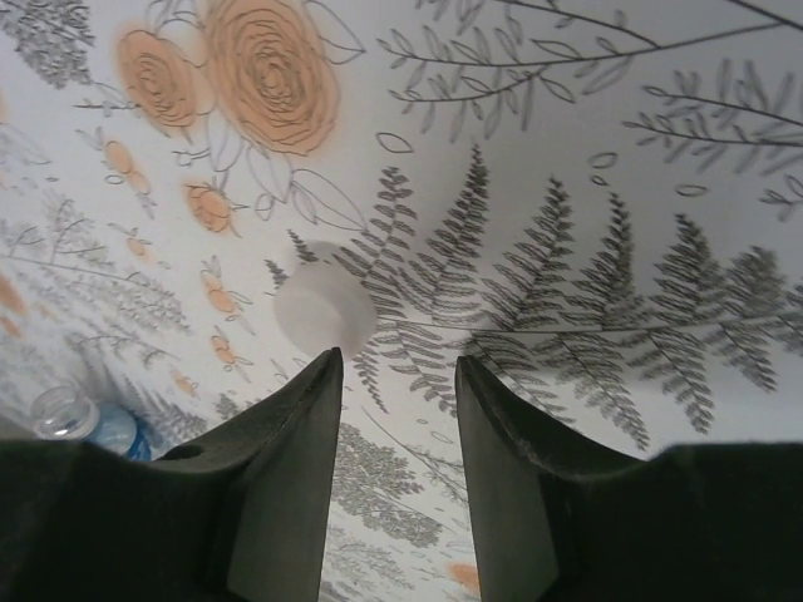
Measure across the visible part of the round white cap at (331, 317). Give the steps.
Actual size ~ 3.3 cm
Opposite edges: (286, 280), (363, 343)
Size in pixels = sqrt((363 - 286)**2 + (343 - 280)**2) = 99 px
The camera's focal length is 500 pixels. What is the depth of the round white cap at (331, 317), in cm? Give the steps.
Depth = focal length * actual size / size in pixels = 500 * 3.3 / 99 = 16.7 cm
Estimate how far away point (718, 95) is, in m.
0.08
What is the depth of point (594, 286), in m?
0.11
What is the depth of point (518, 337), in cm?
13.4
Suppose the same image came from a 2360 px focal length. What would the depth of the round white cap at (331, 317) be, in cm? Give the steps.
Depth = focal length * actual size / size in pixels = 2360 * 3.3 / 99 = 78.7 cm
